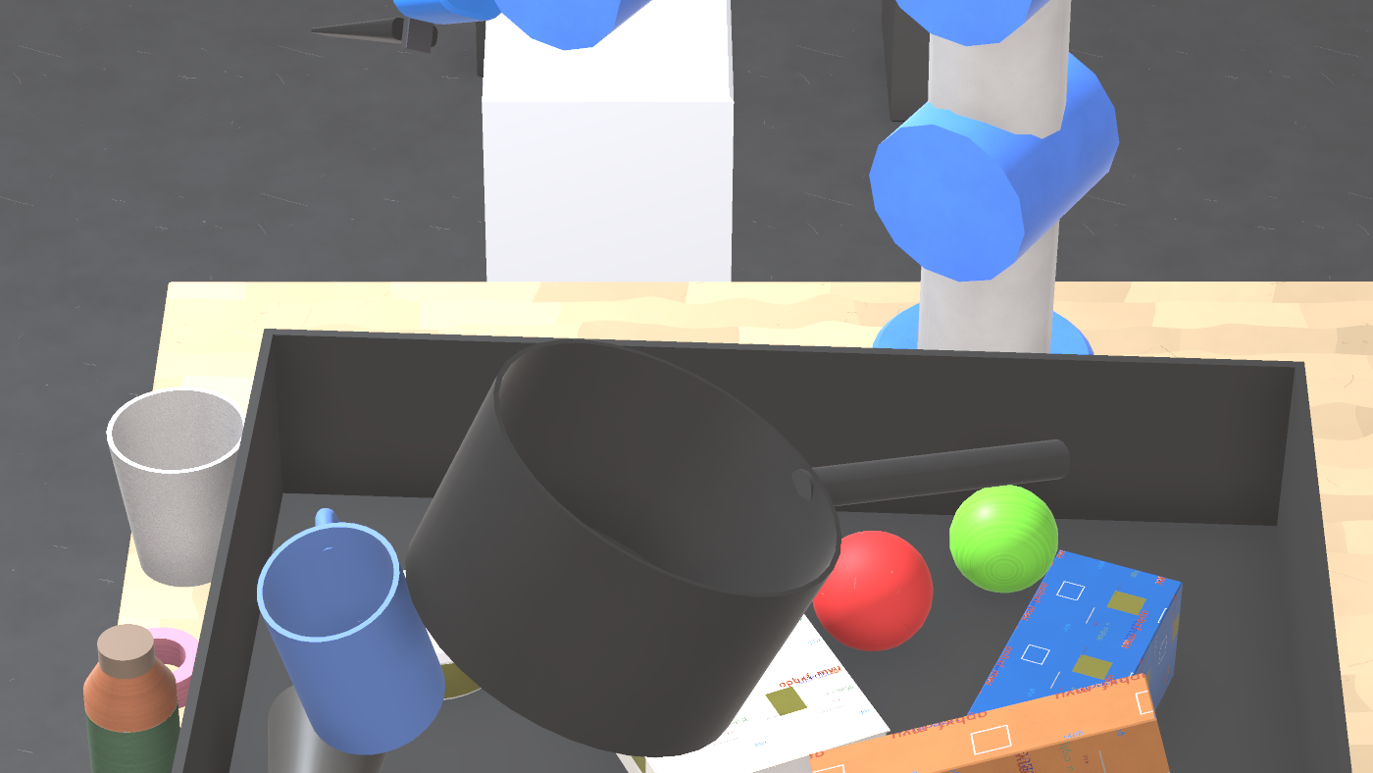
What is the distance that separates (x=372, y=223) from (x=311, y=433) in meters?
1.590

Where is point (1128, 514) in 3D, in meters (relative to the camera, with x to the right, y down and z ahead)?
(0.261, 0.075, 2.528)

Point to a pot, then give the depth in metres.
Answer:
(665, 504), 2.324 metres

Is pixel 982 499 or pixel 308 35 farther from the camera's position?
pixel 308 35

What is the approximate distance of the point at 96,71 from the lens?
14.126 ft

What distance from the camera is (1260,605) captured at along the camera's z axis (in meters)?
2.470

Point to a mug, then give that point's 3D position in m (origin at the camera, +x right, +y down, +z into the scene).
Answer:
(363,665), at (-0.166, 0.144, 2.207)

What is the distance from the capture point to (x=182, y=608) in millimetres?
2466

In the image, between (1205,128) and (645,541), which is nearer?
(645,541)

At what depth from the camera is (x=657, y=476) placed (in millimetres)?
2319

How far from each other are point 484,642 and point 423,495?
384 mm

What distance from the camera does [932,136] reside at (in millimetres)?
2463

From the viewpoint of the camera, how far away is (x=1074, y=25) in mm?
4386

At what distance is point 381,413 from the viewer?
250.8 centimetres

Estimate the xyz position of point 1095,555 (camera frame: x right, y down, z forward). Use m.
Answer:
(0.239, 0.099, 2.505)

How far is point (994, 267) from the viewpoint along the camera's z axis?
2.487 meters

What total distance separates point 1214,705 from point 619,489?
0.362m

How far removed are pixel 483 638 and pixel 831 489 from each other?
0.218 meters

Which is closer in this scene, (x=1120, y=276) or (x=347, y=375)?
(x=347, y=375)
